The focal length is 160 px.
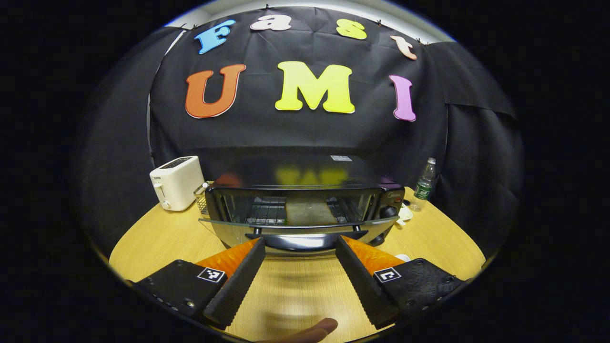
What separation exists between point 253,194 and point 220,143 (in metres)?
0.475

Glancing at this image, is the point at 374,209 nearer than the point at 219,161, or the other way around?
the point at 374,209

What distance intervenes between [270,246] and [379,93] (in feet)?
2.405

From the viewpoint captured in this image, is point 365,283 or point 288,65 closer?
point 365,283

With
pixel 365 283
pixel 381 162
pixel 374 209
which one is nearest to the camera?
pixel 365 283

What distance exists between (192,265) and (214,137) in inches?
23.54

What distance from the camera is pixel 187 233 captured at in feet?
0.905

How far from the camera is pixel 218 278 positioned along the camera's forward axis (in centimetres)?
5.6

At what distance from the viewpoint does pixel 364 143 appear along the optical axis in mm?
587

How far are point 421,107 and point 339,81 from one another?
1.541 ft

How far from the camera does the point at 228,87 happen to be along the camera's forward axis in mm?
480

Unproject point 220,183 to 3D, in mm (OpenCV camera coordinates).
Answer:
(-120, 15, 199)

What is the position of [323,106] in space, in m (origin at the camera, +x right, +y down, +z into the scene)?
(0.082, -0.301, 0.540)

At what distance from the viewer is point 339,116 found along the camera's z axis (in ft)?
1.805

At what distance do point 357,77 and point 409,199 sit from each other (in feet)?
2.039

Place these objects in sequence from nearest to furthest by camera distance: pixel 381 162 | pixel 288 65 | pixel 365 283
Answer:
pixel 365 283 < pixel 288 65 < pixel 381 162

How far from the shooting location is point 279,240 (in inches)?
5.53

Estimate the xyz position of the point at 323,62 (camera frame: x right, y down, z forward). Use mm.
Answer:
(93, -568, 496)

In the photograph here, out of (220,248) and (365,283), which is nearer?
(365,283)

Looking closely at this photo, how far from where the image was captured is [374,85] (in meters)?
0.522

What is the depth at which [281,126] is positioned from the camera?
0.547 m

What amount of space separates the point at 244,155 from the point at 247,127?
12.1 centimetres

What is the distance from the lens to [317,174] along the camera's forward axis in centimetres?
24.6
